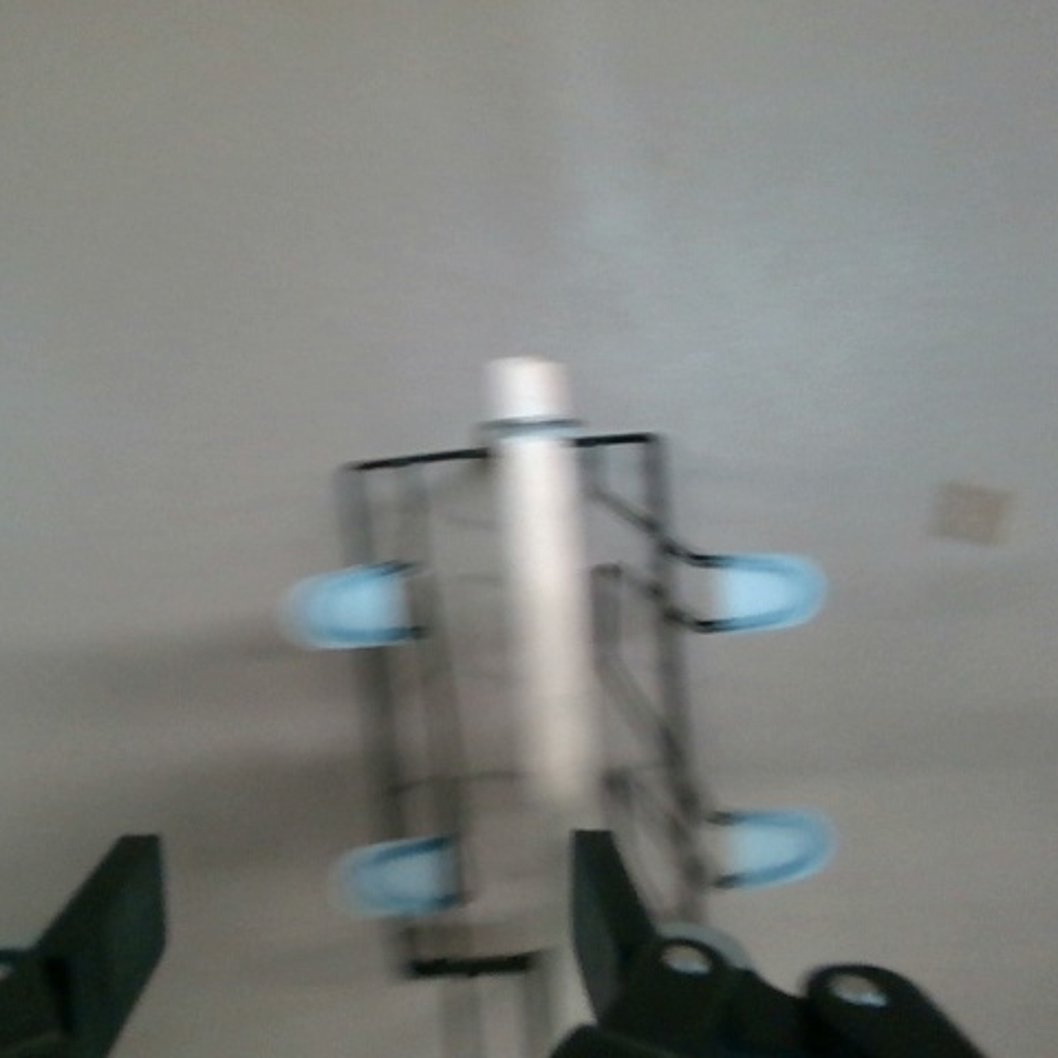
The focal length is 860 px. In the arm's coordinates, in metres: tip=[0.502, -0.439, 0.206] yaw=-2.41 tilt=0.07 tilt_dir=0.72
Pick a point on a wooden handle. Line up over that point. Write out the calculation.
Wooden handle: at (532, 598)
Going straight down, the gripper lands at: (431, 640)
Offset right in the image ≈ 0.035 m
Offset up in the image ≈ 0.038 m
Image right, in the arm's axes = (cos(yaw), sin(yaw)) = (cos(-2.41), sin(-2.41)) = (-0.744, -0.668)
Image up, in the arm's axes = (-sin(yaw), cos(yaw)) = (0.668, -0.744)
Move = offset right × image right + offset up × image up = 0.035 × (-0.744, -0.668) + 0.038 × (0.668, -0.744) = (-0.001, -0.052) m
Target = tip + move = (0.502, -0.439) + (-0.001, -0.052) = (0.501, -0.491) m
Length of the move = √((-0.001)² + (-0.052)²) = 0.052 m
Lined up before the move (within 0.02 m)? 0.052 ≥ 0.02, so no
